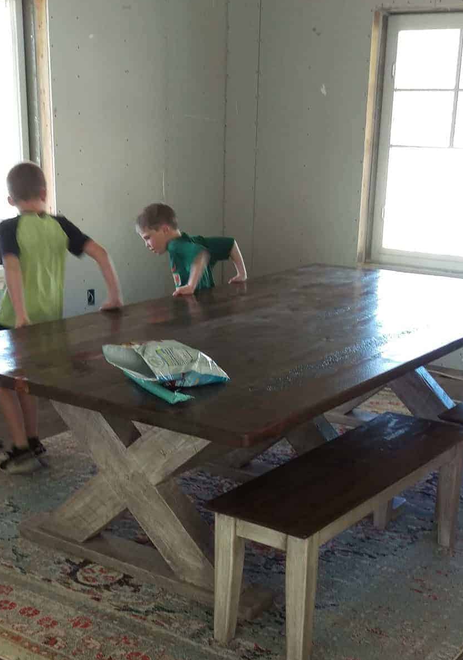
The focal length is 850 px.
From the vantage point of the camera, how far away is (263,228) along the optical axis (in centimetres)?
555

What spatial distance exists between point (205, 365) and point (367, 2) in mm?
3455

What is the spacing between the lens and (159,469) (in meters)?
2.36

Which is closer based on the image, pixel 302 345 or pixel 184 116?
pixel 302 345

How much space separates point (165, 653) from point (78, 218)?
9.48 ft

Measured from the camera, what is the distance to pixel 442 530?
9.17 feet

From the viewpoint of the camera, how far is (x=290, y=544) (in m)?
2.06

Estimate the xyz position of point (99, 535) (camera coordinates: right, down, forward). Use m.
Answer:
(-0.42, 0.65, 2.68)

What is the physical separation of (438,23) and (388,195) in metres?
0.98

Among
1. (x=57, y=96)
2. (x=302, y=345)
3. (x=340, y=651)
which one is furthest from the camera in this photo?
(x=57, y=96)

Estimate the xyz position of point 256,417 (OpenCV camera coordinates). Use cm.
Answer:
(6, 20, 196)

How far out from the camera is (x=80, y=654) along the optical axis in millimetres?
2147

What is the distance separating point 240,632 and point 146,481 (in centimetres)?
48

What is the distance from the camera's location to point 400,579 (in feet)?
8.50

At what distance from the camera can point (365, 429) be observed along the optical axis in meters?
2.78

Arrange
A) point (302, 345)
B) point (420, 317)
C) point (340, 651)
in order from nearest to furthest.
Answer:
1. point (340, 651)
2. point (302, 345)
3. point (420, 317)

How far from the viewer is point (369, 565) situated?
8.77ft

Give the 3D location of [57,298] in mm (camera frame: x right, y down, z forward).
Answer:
(-672, -122, 3292)

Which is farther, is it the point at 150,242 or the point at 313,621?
the point at 150,242

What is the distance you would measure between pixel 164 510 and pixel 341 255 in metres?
3.16

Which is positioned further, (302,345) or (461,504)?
(461,504)

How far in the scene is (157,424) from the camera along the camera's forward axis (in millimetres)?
1993

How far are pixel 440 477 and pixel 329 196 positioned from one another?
9.12 feet
